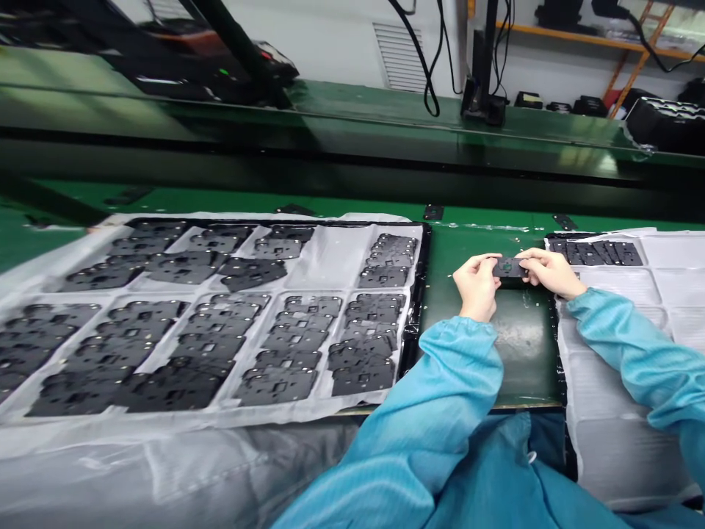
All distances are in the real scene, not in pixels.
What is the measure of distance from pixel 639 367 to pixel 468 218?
0.479m

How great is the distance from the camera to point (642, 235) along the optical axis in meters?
0.235

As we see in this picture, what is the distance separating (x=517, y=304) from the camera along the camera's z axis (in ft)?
1.091

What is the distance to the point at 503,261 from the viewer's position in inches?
12.21

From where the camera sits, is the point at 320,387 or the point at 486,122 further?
the point at 486,122

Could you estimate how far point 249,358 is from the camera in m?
0.437

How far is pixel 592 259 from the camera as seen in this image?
28.2cm

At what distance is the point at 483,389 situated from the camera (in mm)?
252

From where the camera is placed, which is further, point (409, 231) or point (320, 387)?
point (409, 231)

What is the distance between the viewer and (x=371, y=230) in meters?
0.521

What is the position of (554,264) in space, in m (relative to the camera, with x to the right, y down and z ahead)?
(0.250, 0.002, 0.253)

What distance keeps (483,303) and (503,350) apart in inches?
4.59

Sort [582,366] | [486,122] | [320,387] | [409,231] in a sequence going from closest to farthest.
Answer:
[582,366], [320,387], [409,231], [486,122]

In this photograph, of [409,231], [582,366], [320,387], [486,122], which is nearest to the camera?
[582,366]

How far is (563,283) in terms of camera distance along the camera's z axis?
9.60 inches

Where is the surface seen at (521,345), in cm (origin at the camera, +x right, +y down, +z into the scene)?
(21.6, 17.2, 29.4)

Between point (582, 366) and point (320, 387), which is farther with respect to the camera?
point (320, 387)

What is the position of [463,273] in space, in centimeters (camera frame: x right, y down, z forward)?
(13.2, 2.0, 32.2)

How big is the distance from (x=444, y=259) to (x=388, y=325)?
6.73 inches

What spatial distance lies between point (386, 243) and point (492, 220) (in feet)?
0.775

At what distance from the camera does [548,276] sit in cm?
25.4

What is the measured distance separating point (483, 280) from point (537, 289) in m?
0.150

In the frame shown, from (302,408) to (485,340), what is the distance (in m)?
0.233
